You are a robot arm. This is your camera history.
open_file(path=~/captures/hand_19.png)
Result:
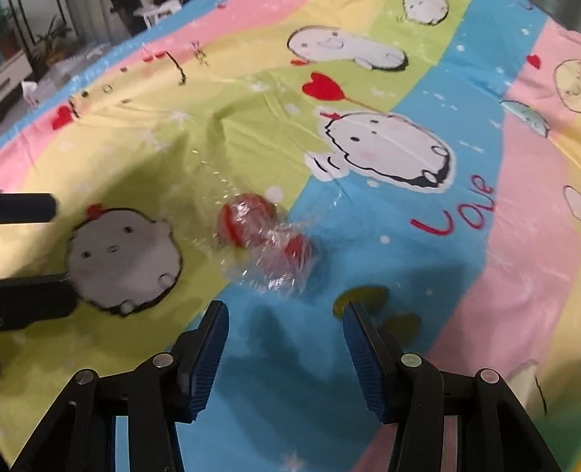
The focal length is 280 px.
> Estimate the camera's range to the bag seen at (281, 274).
about 5.8 inches
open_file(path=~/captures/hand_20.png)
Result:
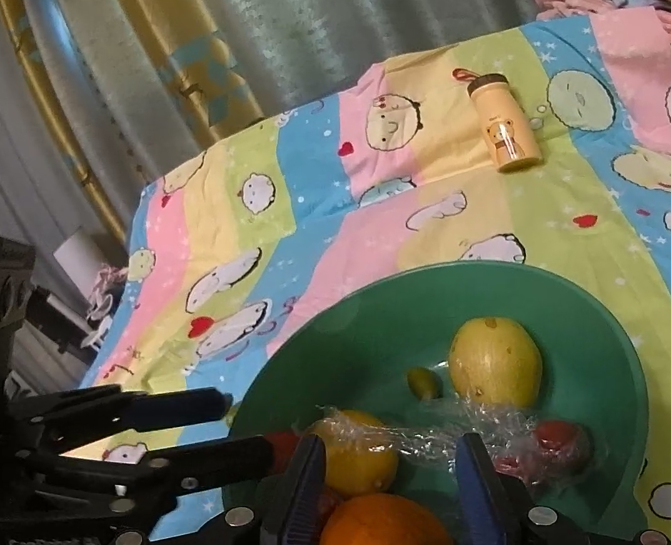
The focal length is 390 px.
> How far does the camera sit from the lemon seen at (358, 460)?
about 6.8 inches
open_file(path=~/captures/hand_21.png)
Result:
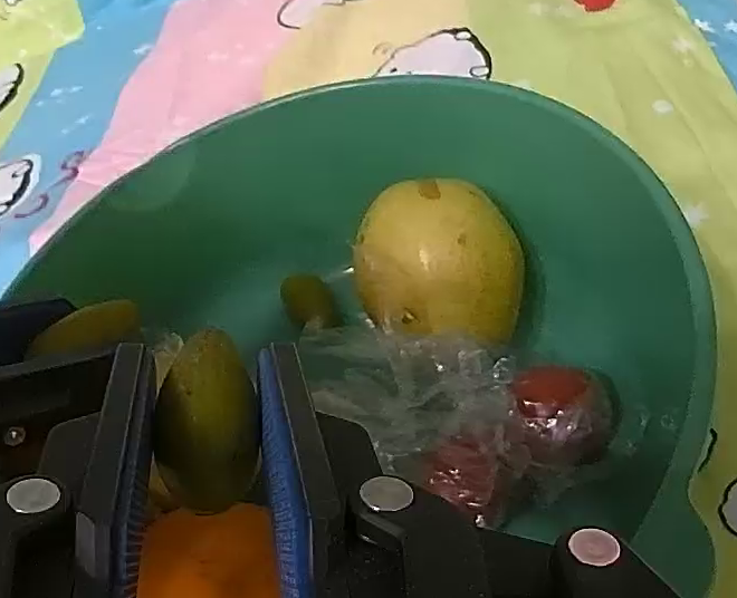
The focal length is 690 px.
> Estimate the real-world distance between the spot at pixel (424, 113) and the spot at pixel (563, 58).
about 5.0 inches
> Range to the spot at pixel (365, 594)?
about 2.9 inches
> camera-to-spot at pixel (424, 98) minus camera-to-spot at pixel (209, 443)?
about 3.7 inches
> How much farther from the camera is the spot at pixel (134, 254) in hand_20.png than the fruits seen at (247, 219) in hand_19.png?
24.0 inches
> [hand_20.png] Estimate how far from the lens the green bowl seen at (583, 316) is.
about 6.0 inches
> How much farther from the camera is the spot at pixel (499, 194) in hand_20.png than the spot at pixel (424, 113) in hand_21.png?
7.4 inches
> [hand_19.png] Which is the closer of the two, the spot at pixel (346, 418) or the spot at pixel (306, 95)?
the spot at pixel (346, 418)
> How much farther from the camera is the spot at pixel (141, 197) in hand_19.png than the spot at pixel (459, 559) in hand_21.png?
3.3 inches
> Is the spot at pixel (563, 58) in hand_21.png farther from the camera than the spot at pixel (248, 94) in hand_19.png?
yes
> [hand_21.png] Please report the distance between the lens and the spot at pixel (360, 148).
about 8.8 inches
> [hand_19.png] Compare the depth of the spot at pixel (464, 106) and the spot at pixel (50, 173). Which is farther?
the spot at pixel (464, 106)
